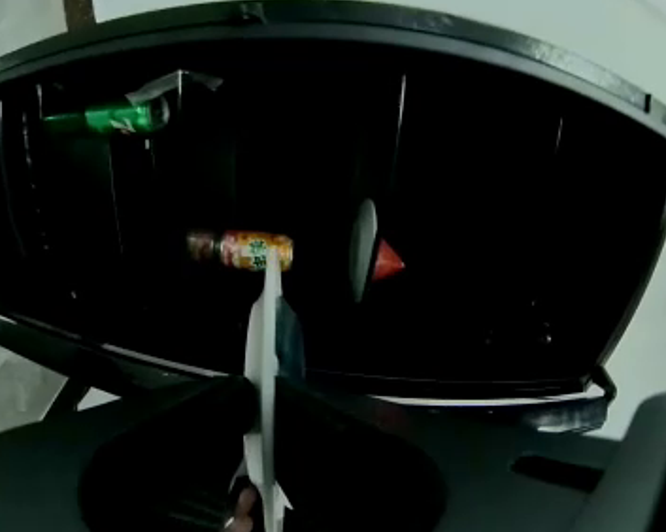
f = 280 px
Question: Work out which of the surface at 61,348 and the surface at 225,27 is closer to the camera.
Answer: the surface at 225,27

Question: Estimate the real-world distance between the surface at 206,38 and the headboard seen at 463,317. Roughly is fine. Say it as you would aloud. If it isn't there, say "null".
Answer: null

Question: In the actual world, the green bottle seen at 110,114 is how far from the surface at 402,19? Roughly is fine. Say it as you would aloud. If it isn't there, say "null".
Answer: thirty-six centimetres

